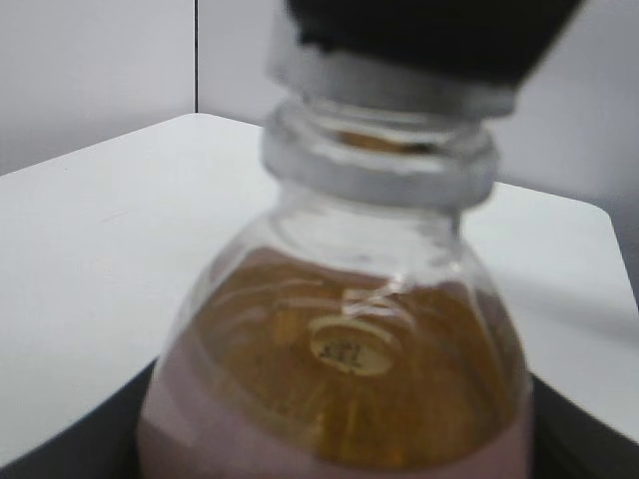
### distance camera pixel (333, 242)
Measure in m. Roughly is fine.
0.42

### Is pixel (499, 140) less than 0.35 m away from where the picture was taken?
no

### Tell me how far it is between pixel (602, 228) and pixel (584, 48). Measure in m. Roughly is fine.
0.19

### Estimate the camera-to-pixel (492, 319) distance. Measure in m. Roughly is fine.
0.35

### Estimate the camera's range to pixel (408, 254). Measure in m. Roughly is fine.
0.42

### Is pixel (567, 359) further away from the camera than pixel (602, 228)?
no

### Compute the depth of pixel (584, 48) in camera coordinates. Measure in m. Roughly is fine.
0.53

